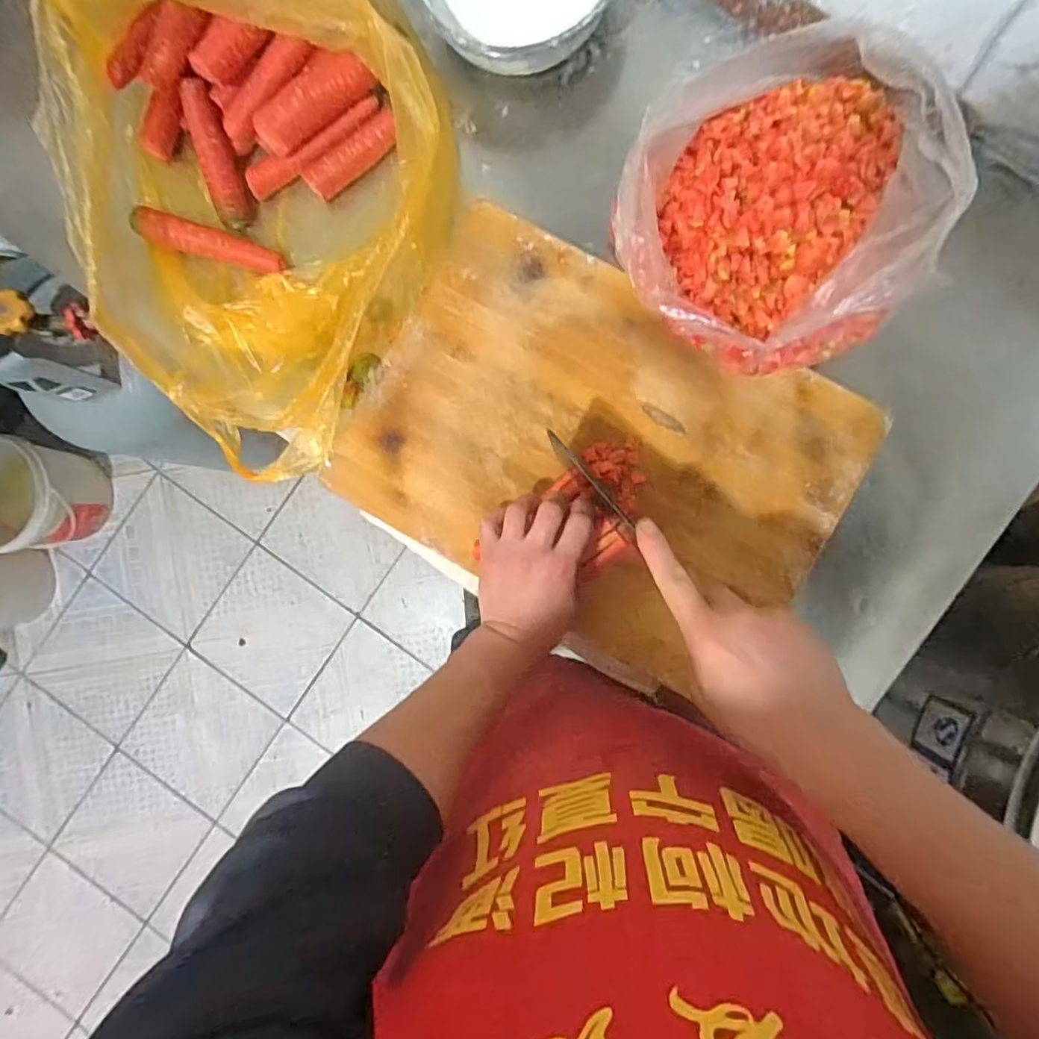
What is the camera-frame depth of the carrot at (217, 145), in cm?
55.7
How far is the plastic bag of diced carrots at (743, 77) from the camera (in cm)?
46.9
